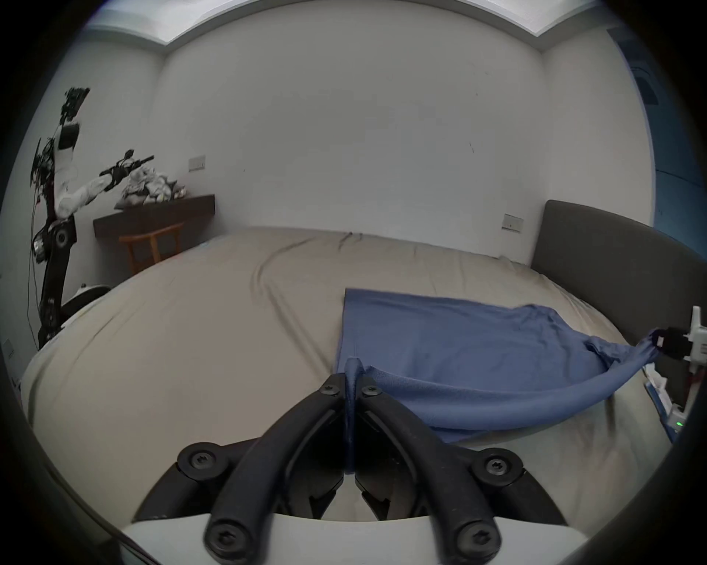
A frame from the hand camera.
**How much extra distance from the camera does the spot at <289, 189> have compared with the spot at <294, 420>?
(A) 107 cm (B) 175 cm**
A

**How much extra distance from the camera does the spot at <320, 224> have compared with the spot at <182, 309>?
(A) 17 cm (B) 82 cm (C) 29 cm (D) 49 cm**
B

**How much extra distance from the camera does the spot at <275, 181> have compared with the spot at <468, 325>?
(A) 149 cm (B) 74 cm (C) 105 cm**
B

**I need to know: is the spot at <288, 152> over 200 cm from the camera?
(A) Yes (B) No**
B

